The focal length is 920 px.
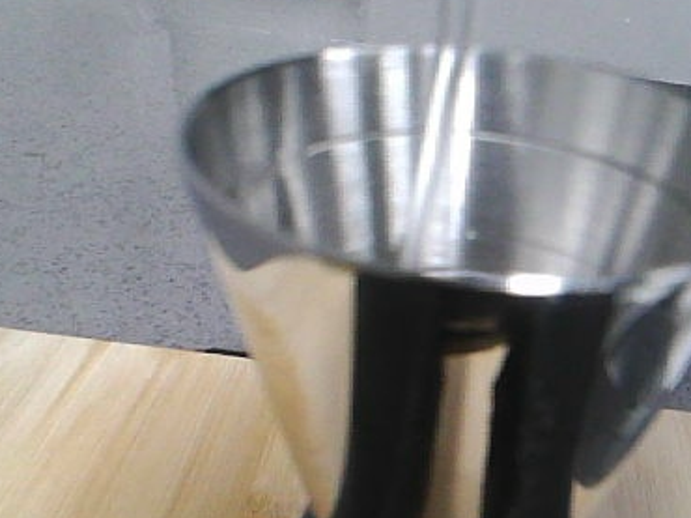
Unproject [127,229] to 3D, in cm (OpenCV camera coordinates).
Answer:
(-10.3, -1.4, 45.5)

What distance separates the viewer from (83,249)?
43.5 cm

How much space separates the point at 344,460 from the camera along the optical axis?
79mm

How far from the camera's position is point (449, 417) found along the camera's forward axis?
0.071 metres

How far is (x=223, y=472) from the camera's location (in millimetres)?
283

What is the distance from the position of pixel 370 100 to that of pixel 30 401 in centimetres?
21.6

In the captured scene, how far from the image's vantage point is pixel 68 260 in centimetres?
42.5

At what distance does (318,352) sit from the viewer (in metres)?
0.076

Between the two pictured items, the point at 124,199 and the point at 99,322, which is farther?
the point at 124,199

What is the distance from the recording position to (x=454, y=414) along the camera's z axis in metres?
0.071

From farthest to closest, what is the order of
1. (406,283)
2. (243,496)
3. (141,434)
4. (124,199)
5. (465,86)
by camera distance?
(124,199), (141,434), (243,496), (465,86), (406,283)

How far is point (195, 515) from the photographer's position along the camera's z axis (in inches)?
10.51

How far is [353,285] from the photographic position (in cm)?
6.9

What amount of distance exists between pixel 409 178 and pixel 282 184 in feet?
0.074

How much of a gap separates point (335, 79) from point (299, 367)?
61 millimetres

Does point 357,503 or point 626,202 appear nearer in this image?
point 357,503

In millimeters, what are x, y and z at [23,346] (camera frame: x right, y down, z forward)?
(-111, 31, 334)

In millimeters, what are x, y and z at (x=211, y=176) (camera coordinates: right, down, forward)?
(-15, -9, 110)

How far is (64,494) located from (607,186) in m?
0.200

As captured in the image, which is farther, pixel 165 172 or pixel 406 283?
pixel 165 172

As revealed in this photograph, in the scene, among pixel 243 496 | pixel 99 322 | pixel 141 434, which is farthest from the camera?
pixel 99 322

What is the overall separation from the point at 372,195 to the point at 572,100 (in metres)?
0.032

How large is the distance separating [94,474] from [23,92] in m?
0.382
